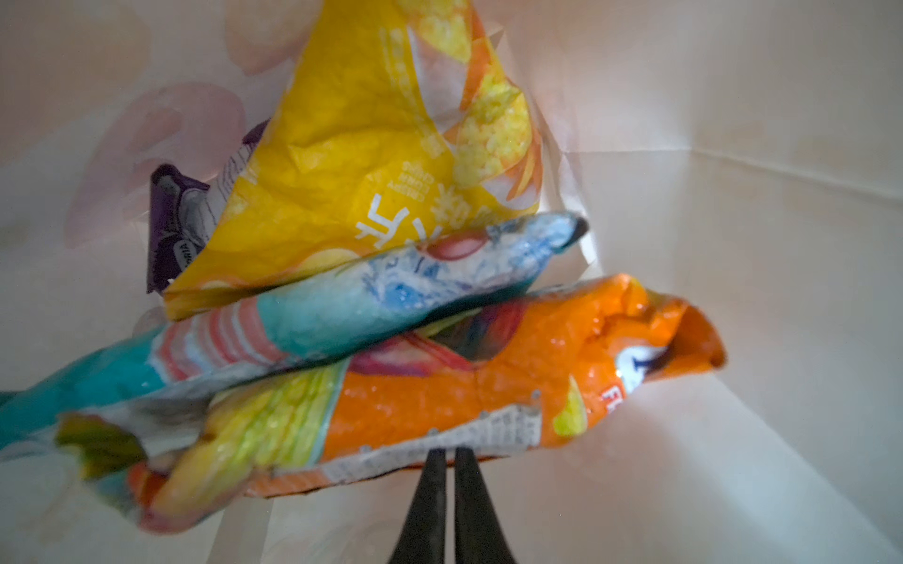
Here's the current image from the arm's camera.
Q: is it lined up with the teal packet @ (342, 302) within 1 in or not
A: no
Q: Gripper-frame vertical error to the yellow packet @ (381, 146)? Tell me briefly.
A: Move 79 mm up.
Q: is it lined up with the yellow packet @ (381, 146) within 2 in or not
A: no
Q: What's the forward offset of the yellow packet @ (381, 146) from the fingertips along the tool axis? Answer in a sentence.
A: The along-axis distance from the fingertips to the yellow packet @ (381, 146) works out to 26 mm.
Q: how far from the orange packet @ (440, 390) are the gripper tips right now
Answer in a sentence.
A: From the fingertips, the distance to the orange packet @ (440, 390) comes to 31 mm.
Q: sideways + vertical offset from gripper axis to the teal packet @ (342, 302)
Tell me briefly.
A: The gripper should go 26 mm left and 47 mm up.
